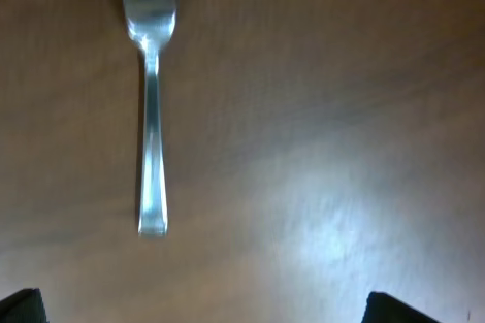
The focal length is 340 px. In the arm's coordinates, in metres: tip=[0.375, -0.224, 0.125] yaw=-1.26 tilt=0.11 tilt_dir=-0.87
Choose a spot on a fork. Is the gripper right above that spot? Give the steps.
Fork: pixel (148, 27)
Spot straight below the gripper: (180, 161)
Error right in the picture ≈ -0.017 m
Error up in the picture ≈ 0.079 m
Picture right, in the arm's axes = (cos(yaw), sin(yaw)) = (cos(-1.26), sin(-1.26)) = (0.306, -0.952)
Picture up, in the arm's axes = (-sin(yaw), cos(yaw)) = (0.952, 0.306)
Move = error right · picture right + error up · picture up = -0.017 · (0.306, -0.952) + 0.079 · (0.952, 0.306) = (0.070, 0.040) m
Target = tip + move = (0.375, -0.224) + (0.070, 0.040) = (0.445, -0.184) m
Distance to move = √(0.070² + 0.040²) = 0.081 m
Lined up (within 0.02 m)? 0.081 ≥ 0.02, so no
